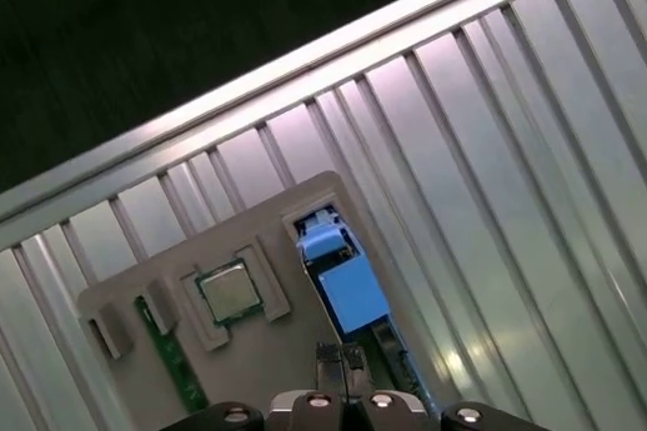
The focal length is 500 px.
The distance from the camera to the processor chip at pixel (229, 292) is three hundred thirty-five millimetres.
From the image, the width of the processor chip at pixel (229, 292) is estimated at thirty-three millimetres.
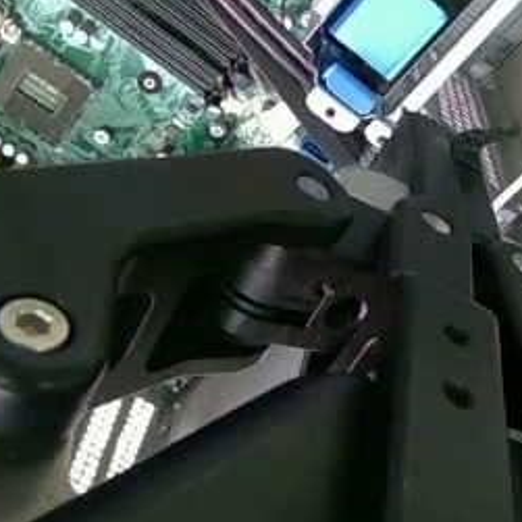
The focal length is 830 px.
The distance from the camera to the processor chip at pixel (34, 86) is three hundred ninety-four millimetres.
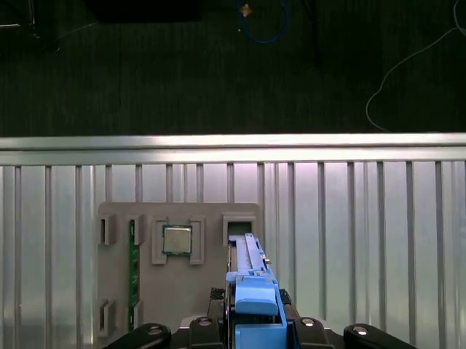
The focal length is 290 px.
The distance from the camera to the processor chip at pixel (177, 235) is three hundred fifty-three millimetres.
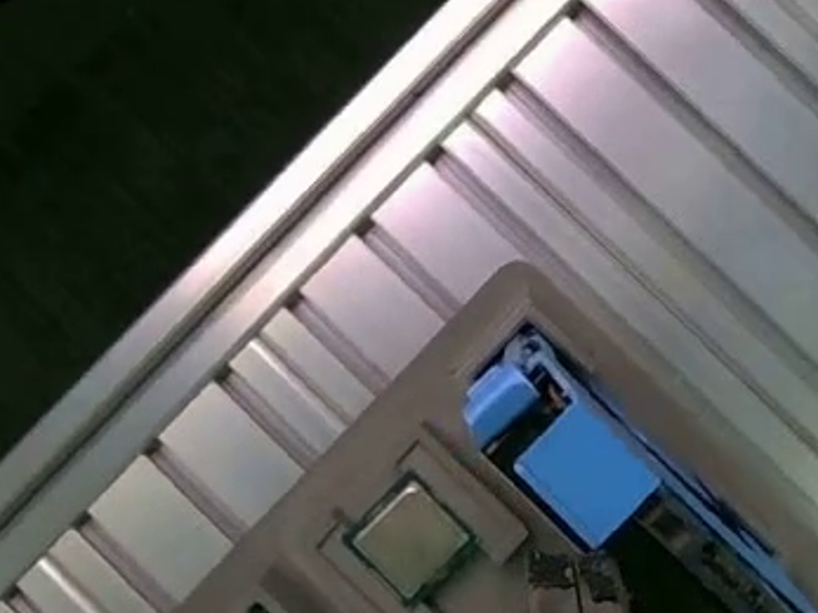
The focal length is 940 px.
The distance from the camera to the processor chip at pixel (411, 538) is three hundred thirty-nine millimetres.
